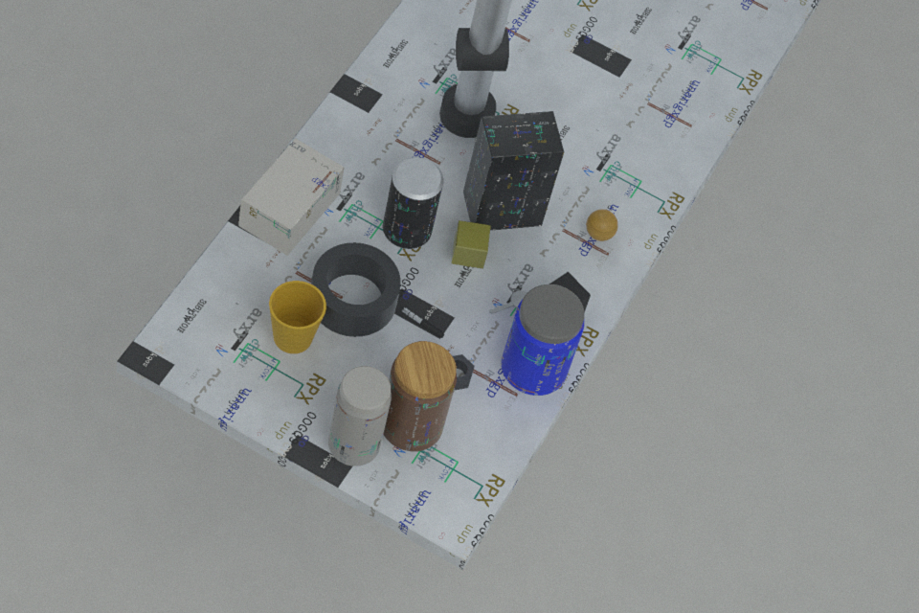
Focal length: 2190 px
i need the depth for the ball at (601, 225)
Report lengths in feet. 9.5
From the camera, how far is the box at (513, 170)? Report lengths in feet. 9.2
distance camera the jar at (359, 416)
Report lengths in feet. 8.5
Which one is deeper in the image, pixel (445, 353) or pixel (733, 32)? pixel (733, 32)
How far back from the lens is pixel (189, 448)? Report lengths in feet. 11.3
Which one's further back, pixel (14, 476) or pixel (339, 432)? pixel (14, 476)
